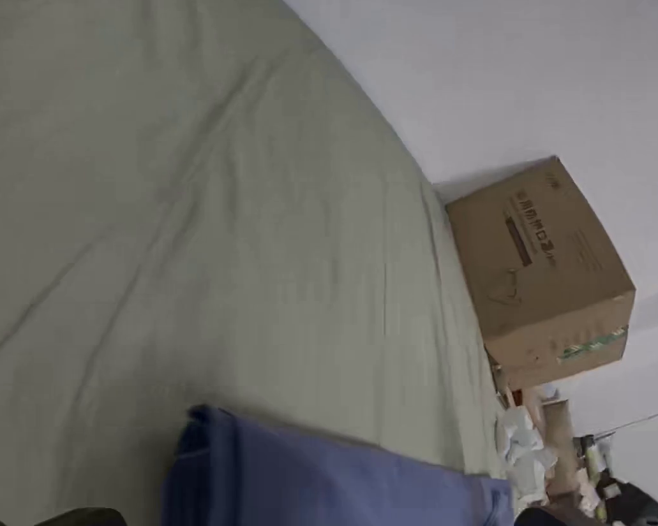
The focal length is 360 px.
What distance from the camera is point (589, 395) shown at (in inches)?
88.42

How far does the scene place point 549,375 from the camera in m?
1.185

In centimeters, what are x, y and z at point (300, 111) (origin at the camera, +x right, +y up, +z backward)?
(-3.6, 20.4, -46.3)

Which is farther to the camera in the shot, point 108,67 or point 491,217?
point 491,217

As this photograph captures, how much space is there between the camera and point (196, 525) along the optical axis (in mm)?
120

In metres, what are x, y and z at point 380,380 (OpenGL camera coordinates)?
(0.049, -0.110, -0.329)

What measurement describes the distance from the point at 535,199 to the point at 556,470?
1.419 m

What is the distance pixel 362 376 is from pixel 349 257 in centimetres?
13.3

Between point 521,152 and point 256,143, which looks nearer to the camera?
point 256,143

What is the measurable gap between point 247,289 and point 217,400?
0.080 metres

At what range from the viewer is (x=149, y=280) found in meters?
0.171

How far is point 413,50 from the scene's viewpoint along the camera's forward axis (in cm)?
93.7

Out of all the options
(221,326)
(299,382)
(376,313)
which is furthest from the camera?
(376,313)

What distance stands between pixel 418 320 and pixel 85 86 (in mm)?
466

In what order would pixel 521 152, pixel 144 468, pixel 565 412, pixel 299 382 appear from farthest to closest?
pixel 565 412 → pixel 521 152 → pixel 299 382 → pixel 144 468

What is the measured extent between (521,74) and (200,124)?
110.1 centimetres

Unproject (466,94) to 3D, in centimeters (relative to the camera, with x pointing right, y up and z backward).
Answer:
(42.1, 54.8, -103.9)

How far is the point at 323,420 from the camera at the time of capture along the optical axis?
0.234 meters

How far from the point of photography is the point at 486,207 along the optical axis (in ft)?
4.159

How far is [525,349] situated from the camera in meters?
1.026

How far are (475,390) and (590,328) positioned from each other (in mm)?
569

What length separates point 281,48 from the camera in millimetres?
544

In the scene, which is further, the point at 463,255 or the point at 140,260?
the point at 463,255
